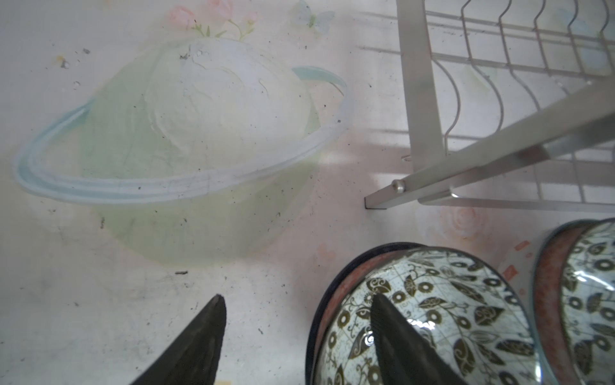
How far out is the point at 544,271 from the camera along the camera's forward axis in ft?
0.42

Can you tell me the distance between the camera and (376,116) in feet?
0.69

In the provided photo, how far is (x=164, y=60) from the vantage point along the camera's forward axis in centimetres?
19.7

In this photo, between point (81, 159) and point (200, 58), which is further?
point (200, 58)

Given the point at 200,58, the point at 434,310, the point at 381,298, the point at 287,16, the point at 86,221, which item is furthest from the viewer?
the point at 287,16

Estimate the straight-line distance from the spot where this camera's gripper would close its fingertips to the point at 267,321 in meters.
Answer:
0.09

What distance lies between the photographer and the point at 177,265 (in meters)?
0.16

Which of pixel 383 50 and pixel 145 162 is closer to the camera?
pixel 145 162

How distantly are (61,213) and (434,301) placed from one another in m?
0.27

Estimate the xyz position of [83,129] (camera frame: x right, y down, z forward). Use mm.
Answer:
(-177, -43, 176)

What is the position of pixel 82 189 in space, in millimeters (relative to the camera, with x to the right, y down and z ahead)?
(-168, 3, 167)

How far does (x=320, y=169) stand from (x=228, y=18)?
168mm

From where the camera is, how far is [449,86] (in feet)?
0.74

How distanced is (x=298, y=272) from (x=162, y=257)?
4.08 inches

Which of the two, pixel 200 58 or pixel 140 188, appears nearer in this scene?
pixel 140 188

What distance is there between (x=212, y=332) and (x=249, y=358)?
0.11 metres

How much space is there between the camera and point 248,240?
0.566 ft

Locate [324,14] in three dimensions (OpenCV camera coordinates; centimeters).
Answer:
(2.7, -16.9, 22.8)

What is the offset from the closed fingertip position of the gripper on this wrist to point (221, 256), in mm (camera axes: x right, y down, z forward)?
(-60, 1, 74)

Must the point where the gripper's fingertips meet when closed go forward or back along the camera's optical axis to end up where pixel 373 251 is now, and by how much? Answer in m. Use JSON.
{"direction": "forward", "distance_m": 0.032}

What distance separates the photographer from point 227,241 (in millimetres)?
171

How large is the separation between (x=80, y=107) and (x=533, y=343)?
34.3 centimetres

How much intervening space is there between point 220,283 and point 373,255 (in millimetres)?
114

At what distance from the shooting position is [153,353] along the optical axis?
0.15 m

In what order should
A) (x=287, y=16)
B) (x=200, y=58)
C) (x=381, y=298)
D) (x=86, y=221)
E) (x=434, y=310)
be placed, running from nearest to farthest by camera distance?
(x=381, y=298) < (x=434, y=310) < (x=86, y=221) < (x=200, y=58) < (x=287, y=16)

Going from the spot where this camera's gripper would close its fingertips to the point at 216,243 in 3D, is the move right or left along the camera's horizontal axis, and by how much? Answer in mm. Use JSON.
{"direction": "left", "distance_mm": 64}

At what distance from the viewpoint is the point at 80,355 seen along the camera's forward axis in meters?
0.14
